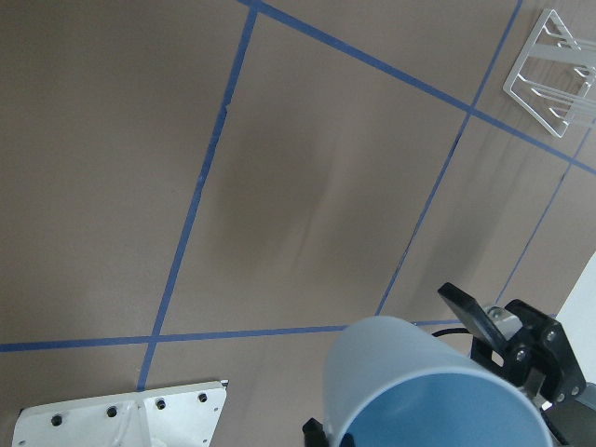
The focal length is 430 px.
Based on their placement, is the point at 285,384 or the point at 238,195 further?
the point at 285,384

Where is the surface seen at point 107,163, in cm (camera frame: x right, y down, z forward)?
(-18.2, -6.0, 41.3)

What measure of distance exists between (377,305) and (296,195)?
301 mm

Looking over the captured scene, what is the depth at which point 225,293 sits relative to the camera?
0.558 meters

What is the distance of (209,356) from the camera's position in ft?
1.933

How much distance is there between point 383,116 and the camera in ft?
1.882

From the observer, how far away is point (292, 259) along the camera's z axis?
1.956 feet

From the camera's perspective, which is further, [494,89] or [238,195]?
[494,89]

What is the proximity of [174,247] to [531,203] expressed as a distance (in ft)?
2.428

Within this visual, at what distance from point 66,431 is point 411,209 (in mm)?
553

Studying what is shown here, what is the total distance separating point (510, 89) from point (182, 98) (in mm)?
531

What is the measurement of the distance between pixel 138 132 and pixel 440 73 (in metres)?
0.411

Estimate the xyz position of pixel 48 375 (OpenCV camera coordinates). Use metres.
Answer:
(-0.274, 0.164, 0.473)

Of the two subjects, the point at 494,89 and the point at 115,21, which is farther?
the point at 494,89

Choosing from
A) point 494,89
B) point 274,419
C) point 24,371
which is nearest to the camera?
point 24,371

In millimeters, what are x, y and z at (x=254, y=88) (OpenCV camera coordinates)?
(-47, -147, 460)

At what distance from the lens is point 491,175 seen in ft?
2.517

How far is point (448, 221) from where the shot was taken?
0.757 meters

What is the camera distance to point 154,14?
38.1 cm

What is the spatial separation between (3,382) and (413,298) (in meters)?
0.629

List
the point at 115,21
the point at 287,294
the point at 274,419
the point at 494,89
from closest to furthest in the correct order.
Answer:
the point at 115,21 → the point at 287,294 → the point at 494,89 → the point at 274,419

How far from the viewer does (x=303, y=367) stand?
0.711m

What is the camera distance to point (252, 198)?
519 mm
